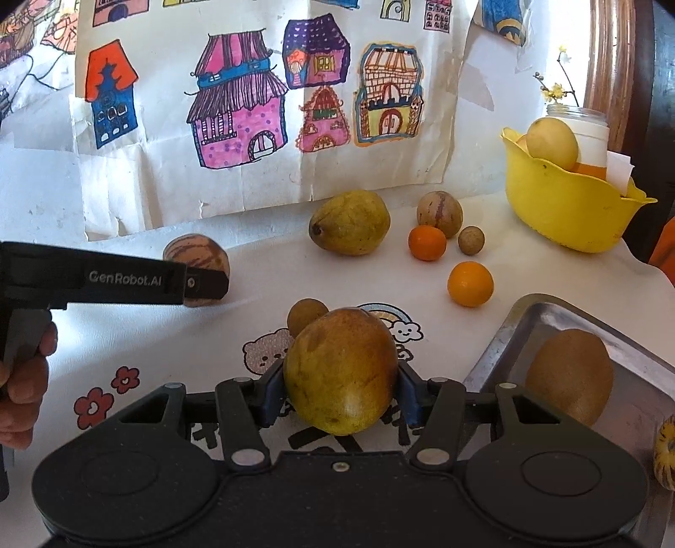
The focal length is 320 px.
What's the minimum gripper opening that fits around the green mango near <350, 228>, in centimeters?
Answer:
6.8 centimeters wide.
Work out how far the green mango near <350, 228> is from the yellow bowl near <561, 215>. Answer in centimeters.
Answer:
Just about 23.0 centimeters.
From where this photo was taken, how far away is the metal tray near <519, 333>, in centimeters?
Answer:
About 19.3 centimeters from the camera.
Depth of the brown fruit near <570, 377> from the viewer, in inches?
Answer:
About 5.0 inches.
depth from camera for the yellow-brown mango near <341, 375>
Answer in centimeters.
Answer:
The yellow-brown mango near <341, 375> sits about 11.0 centimeters away.
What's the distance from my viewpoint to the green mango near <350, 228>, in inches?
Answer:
The camera is 9.5 inches from the green mango near <350, 228>.
